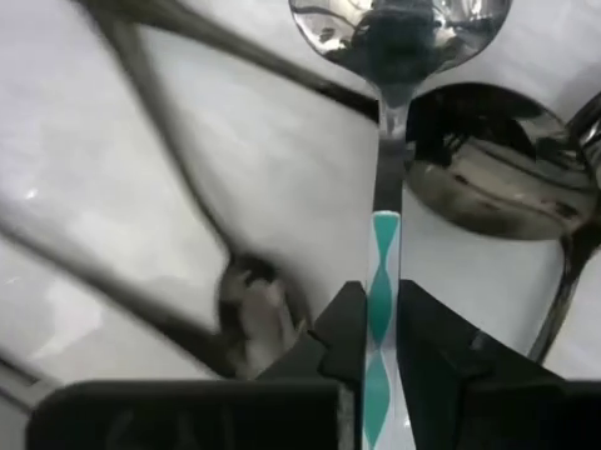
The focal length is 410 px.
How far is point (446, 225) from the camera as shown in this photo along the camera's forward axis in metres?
0.12

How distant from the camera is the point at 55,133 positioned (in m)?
0.16

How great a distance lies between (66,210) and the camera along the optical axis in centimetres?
17.3

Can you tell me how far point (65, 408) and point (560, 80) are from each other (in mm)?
123

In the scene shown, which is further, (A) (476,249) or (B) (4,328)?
(B) (4,328)

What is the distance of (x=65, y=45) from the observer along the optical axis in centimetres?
14.5

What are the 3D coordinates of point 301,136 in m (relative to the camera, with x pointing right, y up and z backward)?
(0.001, 0.028, -0.130)

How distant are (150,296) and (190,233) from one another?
39mm

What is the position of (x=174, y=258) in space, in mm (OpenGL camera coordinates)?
(-49, -13, -164)

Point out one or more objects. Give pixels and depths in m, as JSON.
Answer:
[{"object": "teal spoon", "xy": [381, 250], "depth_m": 0.095}]

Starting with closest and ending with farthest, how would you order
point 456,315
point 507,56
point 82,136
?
1. point 456,315
2. point 507,56
3. point 82,136

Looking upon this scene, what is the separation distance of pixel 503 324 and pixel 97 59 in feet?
0.54

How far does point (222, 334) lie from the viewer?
0.16 m

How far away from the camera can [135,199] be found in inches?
6.28

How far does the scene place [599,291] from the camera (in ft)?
0.39

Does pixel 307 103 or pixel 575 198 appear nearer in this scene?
pixel 575 198

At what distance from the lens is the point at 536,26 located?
0.10 metres

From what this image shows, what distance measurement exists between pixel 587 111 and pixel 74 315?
21.4cm
